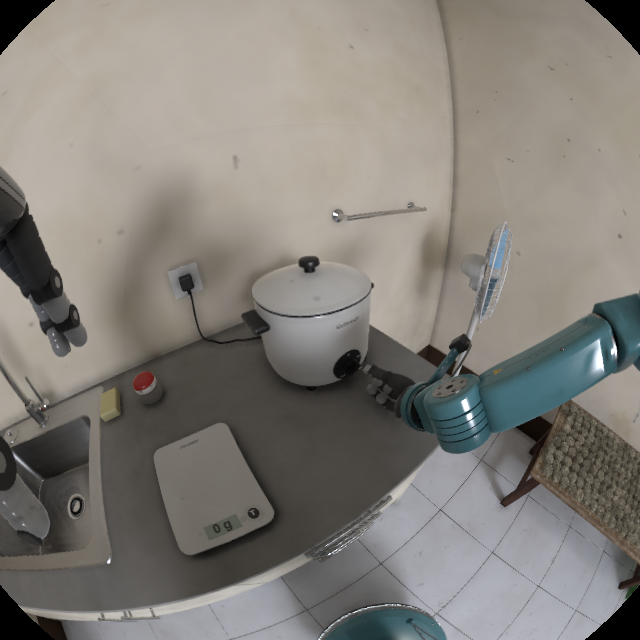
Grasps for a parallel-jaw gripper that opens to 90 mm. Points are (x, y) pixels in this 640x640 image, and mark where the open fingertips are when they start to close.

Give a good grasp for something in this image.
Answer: [[135, 397], [160, 378]]

